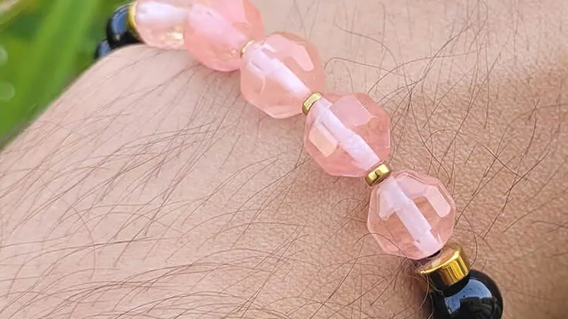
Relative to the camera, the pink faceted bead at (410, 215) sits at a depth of 18.9 centimeters.
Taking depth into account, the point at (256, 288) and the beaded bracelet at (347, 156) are 2.0 centimeters apart.
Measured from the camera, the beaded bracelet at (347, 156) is 19.2 centimeters away.
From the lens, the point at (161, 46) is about 20.8 centimeters away.
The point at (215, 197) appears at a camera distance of 19.4 centimeters.
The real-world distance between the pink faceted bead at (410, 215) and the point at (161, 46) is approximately 4.4 centimeters.
